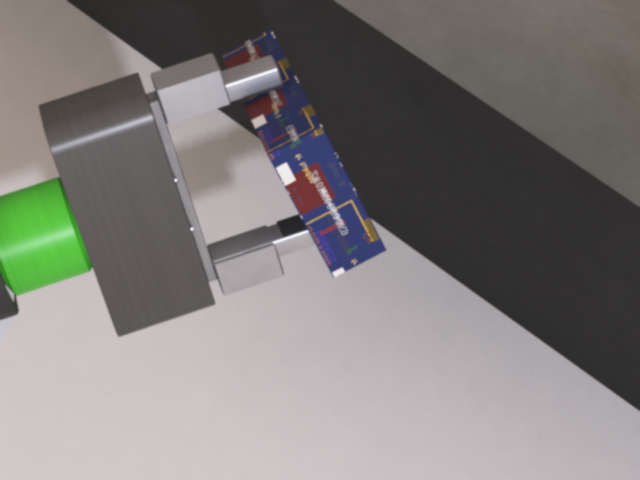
deeper of point (6, 8) and the box at pixel (308, 163): Point (6, 8)
distance camera to point (537, 472): 5 feet
straight-line distance point (131, 330) to point (248, 290): 1 foot
point (47, 256) range from camera: 4 feet
point (131, 330) z distance from camera: 4 feet
line length point (6, 8) to point (274, 78): 2 feet
point (156, 223) depth estimate: 4 feet
depth at point (248, 290): 5 feet
